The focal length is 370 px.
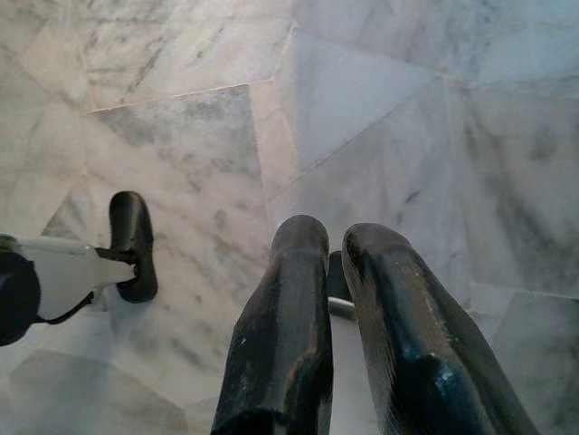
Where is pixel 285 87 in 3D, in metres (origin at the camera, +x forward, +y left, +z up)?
(0.620, 0.008, 0.216)

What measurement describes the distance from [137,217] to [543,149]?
0.693m

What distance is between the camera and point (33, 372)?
0.677 m

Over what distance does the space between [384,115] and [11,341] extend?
0.577m

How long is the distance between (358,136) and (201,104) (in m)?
0.279

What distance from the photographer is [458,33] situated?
0.597 m

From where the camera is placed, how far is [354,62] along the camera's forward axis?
611mm

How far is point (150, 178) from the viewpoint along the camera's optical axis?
644mm

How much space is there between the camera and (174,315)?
25.56 inches

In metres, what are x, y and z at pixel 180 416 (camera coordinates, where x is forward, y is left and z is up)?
(0.656, 0.200, -0.369)

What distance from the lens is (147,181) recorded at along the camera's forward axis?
64.5 cm

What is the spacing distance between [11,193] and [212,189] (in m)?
0.384

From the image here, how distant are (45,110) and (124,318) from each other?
0.407 m

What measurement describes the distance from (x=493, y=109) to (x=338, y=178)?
28.0 cm

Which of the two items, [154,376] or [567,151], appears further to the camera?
[154,376]

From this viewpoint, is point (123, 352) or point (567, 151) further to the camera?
point (123, 352)

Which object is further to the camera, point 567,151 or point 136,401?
point 136,401

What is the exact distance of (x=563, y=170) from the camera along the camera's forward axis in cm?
59.5

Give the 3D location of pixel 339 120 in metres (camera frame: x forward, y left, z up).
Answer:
(0.616, -0.084, 0.159)

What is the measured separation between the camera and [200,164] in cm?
63.6

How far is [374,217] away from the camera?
61.8 cm
